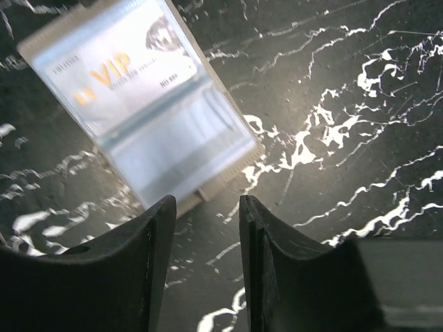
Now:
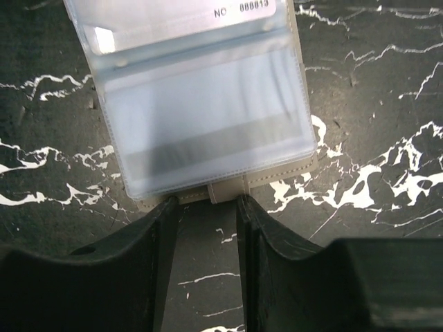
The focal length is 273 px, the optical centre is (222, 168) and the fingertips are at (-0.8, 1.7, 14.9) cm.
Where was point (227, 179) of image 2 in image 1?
[209, 181]
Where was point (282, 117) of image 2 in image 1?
[227, 130]
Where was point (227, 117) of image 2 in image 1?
[193, 143]
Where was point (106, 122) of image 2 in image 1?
[119, 173]
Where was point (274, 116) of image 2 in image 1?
[221, 131]
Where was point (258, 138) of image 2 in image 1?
[218, 148]
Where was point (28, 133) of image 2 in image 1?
[69, 198]
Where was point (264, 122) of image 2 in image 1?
[217, 137]
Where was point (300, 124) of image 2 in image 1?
[240, 130]
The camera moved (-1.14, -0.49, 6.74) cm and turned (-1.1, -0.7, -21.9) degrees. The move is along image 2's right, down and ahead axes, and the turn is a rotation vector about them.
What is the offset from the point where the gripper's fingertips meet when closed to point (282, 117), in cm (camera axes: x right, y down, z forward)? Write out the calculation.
Same point in image 1: (227, 130)
Lens distortion: small
With the camera's turn undone = (227, 130) rotated by (1.1, 0.7, 21.9) degrees = (245, 130)
Parallax in x = 245 − 282 = -37 px
Pixels from centre = 245 − 222 = 23 px
Depth = (focal length × move right − pixels from centre × move ahead) / parallax = (273 × (-1.14) − 23 × 6.74) / (-37) = (-311.22 − 155.02) / (-37) = -466.24 / (-37) = 12.6 cm
Right of the camera = (x − centre x) × depth / focal length = (282 − 222) × 12.6 / 273 = 2.8 cm
Down from the camera = (y − centre y) × depth / focal length = (117 − 168) × 12.6 / 273 = -2.4 cm
From the fingertips = (right, down, depth) − fingertips = (2.8, -2.4, 12.6) − (-0.8, 1.7, 14.9) = (3.6, -4.1, -2.3) cm
Between the fingers? no
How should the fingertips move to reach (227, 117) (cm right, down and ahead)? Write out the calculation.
Same point in image 1: (193, 143)
Lens distortion: small
With the camera's turn undone = (193, 143) rotated by (1.1, 0.7, 21.9) degrees = (209, 129)
Parallax in x = 209 − 227 = -18 px
Pixels from centre = 209 − 222 = -13 px
Depth = (focal length × move right − pixels from centre × move ahead) / parallax = (273 × (-1.14) − (-13) × 6.74) / (-18) = (-311.22 − (-87.62)) / (-18) = -223.6 / (-18) = 12.4 cm
Right of the camera = (x − centre x) × depth / focal length = (227 − 222) × 12.4 / 273 = 0.2 cm
Down from the camera = (y − centre y) × depth / focal length = (117 − 168) × 12.4 / 273 = -2.3 cm
From the fingertips = (right, down, depth) − fingertips = (0.2, -2.3, 12.4) − (-0.8, 1.7, 14.9) = (1.0, -4.0, -2.5) cm
Between the fingers? no
